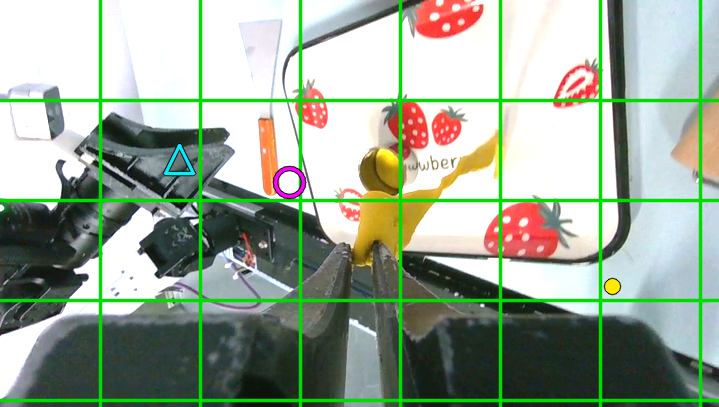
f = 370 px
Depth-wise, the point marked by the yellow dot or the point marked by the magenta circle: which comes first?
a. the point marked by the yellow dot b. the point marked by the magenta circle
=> a
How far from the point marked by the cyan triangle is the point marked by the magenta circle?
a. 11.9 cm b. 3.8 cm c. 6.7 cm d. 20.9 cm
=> d
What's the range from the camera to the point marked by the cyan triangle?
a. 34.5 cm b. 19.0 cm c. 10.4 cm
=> a
